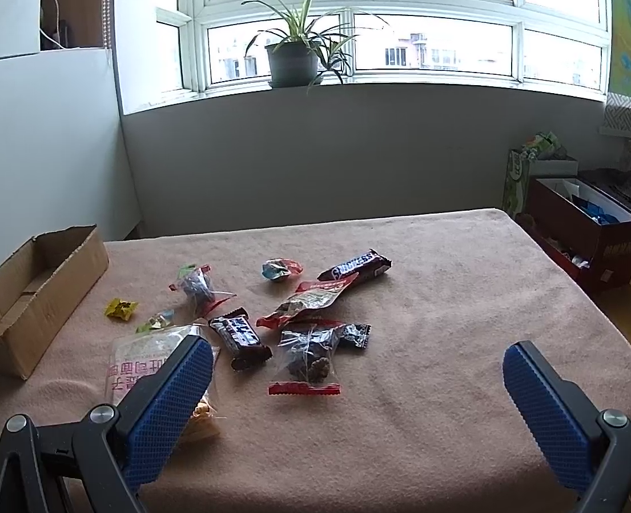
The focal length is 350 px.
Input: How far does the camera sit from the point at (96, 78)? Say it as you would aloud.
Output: Six hundred eighty-five millimetres
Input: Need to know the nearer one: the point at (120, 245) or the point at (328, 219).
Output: The point at (120, 245)
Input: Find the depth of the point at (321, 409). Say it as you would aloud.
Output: Two hundred fifty millimetres
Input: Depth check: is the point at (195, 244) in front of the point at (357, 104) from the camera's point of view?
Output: Yes
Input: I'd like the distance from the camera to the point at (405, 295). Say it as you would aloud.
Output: Three hundred sixty-five millimetres
